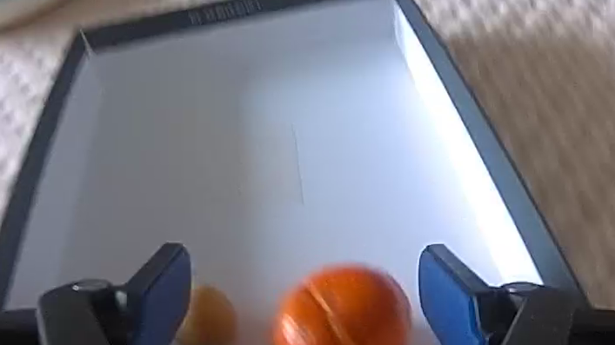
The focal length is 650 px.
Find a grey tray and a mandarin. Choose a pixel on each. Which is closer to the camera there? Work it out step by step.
Grey tray: at (32, 165), depth ≈ 24.3 cm
Mandarin: at (343, 325), depth ≈ 16.2 cm
Compare the depths: 16.2 < 24.3
Answer: mandarin
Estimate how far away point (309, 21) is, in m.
0.34
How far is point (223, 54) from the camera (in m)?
0.34
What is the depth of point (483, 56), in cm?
32.4
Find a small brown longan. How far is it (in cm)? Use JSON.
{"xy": [206, 318], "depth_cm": 18.8}
